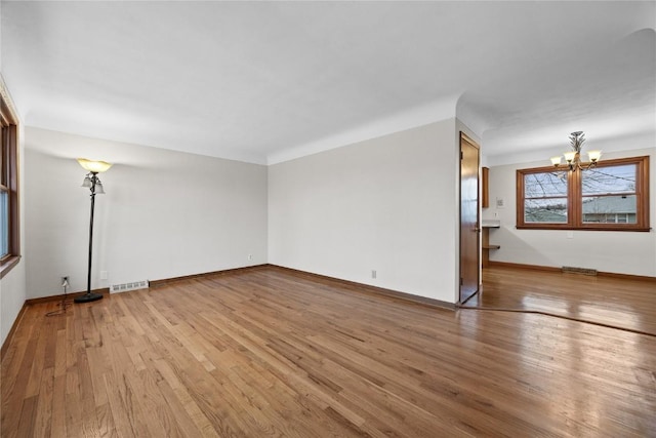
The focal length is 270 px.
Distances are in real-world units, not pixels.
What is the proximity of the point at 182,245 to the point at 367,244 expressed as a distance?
335 centimetres

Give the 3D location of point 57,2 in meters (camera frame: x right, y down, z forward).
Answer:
(-1.78, -1.42, 1.75)

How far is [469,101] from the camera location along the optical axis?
3.25 meters

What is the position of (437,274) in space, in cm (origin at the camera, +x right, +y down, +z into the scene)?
(142, 72, 345)

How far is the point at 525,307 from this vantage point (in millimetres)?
3373

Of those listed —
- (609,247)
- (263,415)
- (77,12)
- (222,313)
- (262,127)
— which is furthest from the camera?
(609,247)

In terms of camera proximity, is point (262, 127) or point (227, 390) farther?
point (262, 127)

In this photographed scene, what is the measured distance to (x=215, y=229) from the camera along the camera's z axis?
534 cm

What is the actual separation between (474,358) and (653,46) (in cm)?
299

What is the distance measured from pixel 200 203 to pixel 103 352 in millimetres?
3235

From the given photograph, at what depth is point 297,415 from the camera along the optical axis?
155 centimetres

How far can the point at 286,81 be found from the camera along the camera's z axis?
2.79 m

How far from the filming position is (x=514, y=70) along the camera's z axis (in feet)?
8.47

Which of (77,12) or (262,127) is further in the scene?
(262,127)

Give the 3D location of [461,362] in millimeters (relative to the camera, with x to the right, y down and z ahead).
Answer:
(1058, 1135, 2105)

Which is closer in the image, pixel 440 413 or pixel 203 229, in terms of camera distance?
pixel 440 413

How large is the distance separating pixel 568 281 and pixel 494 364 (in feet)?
12.9

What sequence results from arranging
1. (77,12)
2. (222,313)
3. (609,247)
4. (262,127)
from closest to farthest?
(77,12) < (222,313) < (262,127) < (609,247)

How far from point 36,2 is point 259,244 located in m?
4.77

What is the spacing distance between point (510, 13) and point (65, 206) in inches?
217

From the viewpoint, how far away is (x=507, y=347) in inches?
92.4

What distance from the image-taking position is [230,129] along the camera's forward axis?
430 cm

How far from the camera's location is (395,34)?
2.07m
